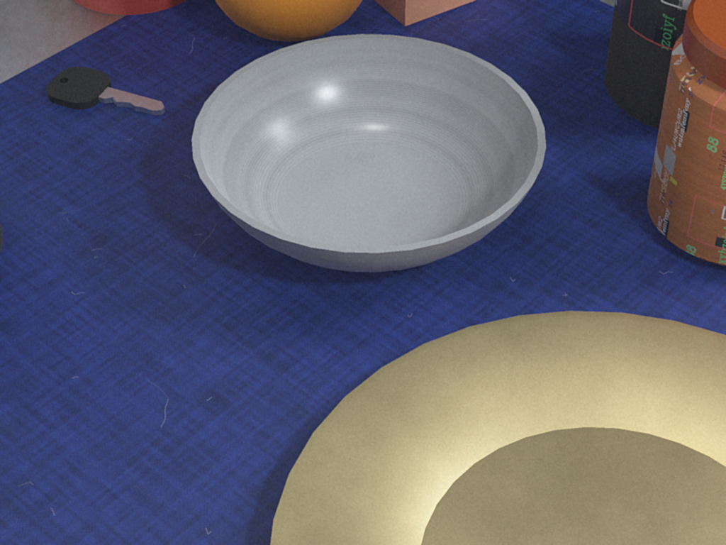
Going straight from the key at pixel 95,91 to pixel 55,28 covers six centimetres.
The actual distance between the bowl at pixel 369,150 and pixel 627,380 is close to sixteen centimetres.
From where the picture was taken, the key at pixel 95,91 is about sixty-three centimetres away.
